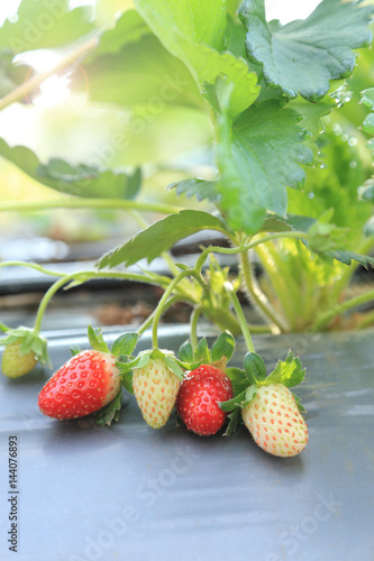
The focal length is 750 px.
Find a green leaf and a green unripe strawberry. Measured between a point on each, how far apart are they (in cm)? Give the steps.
Green leaf: at (260, 163), depth ≈ 29.9 cm
Green unripe strawberry: at (155, 392), depth ≈ 30.4 cm
Offset in the image plane ≈ 10.1 cm
Depth offset = 30.4 - 29.9 = 0.5 cm
Total distance = √(offset in the image plane² + depth offset²) = √(10.1² + 0.5²) = 10.1 cm
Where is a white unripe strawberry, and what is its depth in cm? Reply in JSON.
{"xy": [275, 421], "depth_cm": 29.4}
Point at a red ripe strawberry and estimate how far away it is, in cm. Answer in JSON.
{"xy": [81, 386], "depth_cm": 31.3}
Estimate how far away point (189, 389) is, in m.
0.315
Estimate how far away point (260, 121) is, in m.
0.318
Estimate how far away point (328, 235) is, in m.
0.286
